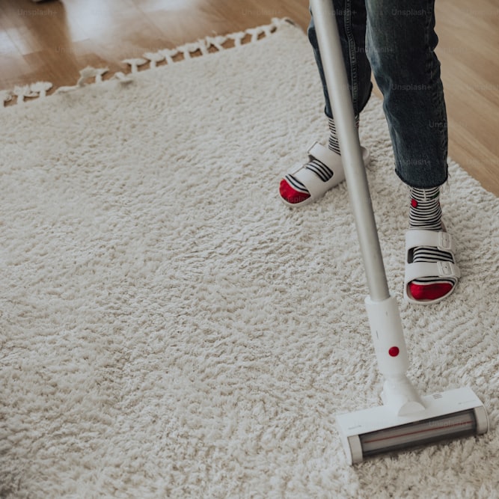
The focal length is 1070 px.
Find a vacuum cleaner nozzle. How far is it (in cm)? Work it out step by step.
Position in the image: (412, 426)
Opposite edges: (342, 438), (484, 410)
Size in pixels = sqrt((484 - 342)^2 + (438 - 410)^2) = 145 px
Real size ≈ 23.4 cm
Distance from the camera = focal length * real size / size in pixels = 1070 * 23.4 / 145 = 172.7 cm
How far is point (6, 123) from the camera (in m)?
2.54
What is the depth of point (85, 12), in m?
3.11
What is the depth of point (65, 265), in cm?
211.2
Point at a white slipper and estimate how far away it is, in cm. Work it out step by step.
Position in the image: (313, 176)
Opposite edges: (281, 200), (362, 147)
Size in pixels = sqrt((362 - 281)^2 + (200 - 147)^2) = 97 px
Real size ≈ 20.5 cm
Distance from the camera = focal length * real size / size in pixels = 1070 * 20.5 / 97 = 226.1 cm
